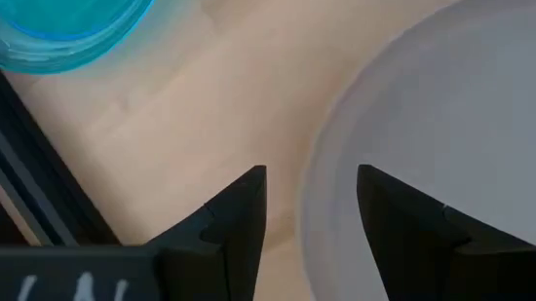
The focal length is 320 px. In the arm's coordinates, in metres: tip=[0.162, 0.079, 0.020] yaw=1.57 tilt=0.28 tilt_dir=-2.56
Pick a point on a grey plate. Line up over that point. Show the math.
Grey plate: pixel (461, 114)
Going straight down, the gripper lands at: (315, 163)
Error right in the image ≈ 0.060 m
Error up in the image ≈ 0.022 m
Image right, in the arm's axes = (cos(yaw), sin(yaw)) = (cos(1.57), sin(1.57)) = (0.001, 1.000)
Image up, in the arm's axes = (-sin(yaw), cos(yaw)) = (-1.000, 0.001)
Move = error right × image right + error up × image up = 0.060 × (0.001, 1.000) + 0.022 × (-1.000, 0.001) = (-0.022, 0.060) m
New position = tip + move = (0.162, 0.079) + (-0.022, 0.060) = (0.140, 0.139) m
Length of the move = √((-0.022)² + 0.060²) = 0.064 m
Lined up before the move (within 0.02 m)? 0.064 ≥ 0.02, so no
